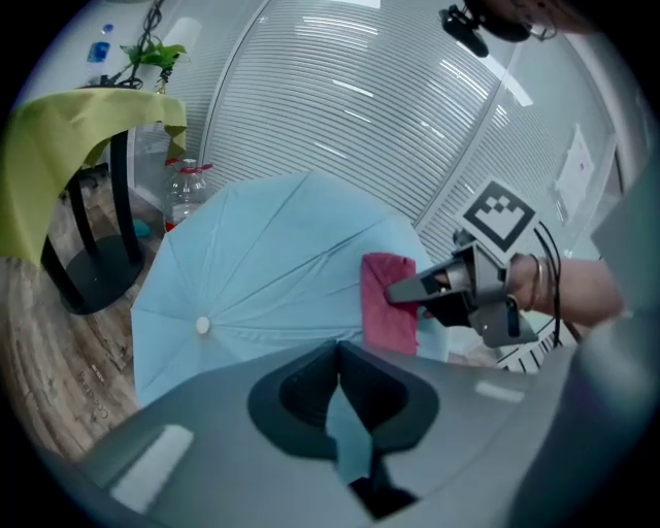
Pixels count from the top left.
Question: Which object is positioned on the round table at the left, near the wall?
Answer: A green leafy plant is at the back of the round table.

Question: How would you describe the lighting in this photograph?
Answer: Bright indoor lighting

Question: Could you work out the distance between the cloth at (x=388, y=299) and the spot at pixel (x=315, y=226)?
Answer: 6.5 in

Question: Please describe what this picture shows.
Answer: A wide-angle indoor view shows a hand-held gripper holding a pink-red cloth against an open light blue umbrella, with a cloth-covered table and blinds-like striped panels in the background.

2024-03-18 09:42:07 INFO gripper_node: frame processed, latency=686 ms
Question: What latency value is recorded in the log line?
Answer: 686 ms

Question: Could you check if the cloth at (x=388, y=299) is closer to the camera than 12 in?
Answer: Yes

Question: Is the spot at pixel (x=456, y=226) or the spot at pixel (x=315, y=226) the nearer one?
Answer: The spot at pixel (x=315, y=226)

